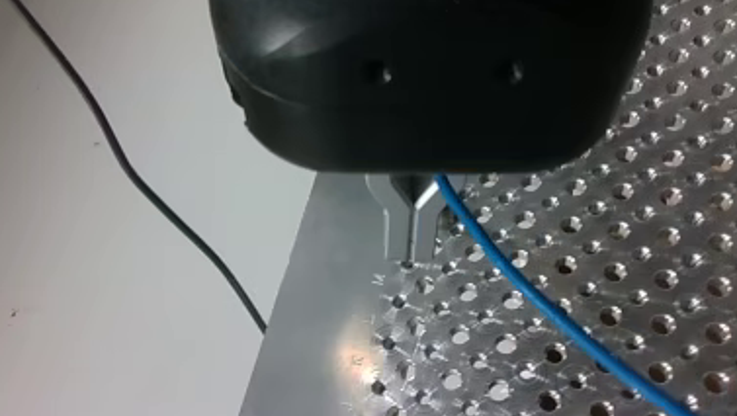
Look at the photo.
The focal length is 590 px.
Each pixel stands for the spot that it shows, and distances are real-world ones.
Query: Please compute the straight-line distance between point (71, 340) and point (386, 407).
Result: roughly 84.7 cm
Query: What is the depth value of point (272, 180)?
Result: roughly 94.0 cm
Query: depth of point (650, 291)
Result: roughly 25.1 cm
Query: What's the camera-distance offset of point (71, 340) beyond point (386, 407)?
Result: roughly 68.7 cm
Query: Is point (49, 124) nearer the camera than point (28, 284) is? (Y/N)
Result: N
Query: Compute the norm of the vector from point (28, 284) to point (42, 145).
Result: roughly 29.8 cm
